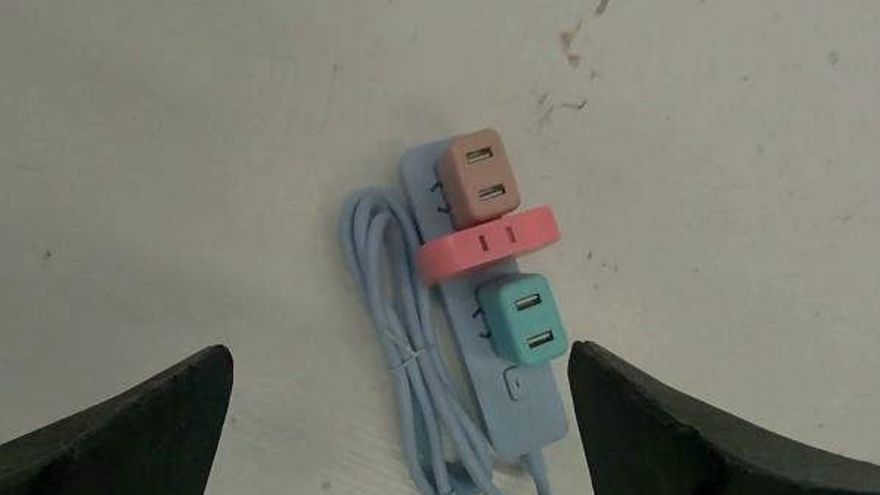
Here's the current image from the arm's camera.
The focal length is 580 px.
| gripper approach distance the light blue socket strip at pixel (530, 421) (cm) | 5.8 |
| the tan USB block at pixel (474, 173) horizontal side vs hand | right |
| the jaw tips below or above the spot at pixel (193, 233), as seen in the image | below |
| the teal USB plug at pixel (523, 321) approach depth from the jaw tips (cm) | 7.2 |
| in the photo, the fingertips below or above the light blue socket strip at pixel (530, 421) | above |
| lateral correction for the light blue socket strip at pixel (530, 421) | right |
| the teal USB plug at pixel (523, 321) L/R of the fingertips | right |
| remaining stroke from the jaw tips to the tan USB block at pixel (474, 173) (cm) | 12.1 |
